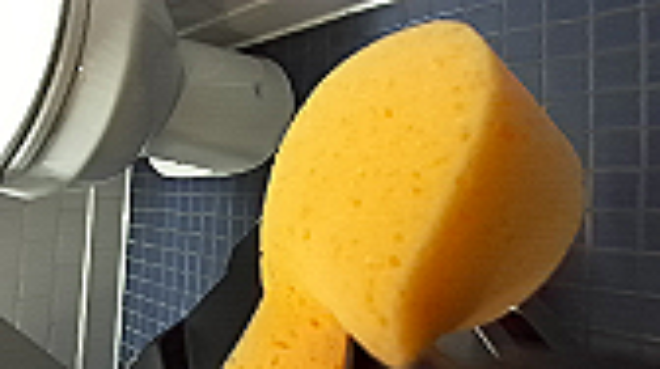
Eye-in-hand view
Query: i need the depth for the dark blue mosaic floor at (610, 119)
Give it in millimeters.
Result: 440mm
Query: Depth of the spot at (147, 304) from the viewer (millimeters)?
Result: 1004mm
Query: What's the range from the camera to the spot at (147, 135) (millimeters)?
Result: 514mm
Query: I need to know: is the spot at (599, 41) over 300mm from the camera? (Y/N)
Result: Y
Query: From where this photo was taken, how far away is the spot at (269, 147) (millimeters)?
Result: 727mm
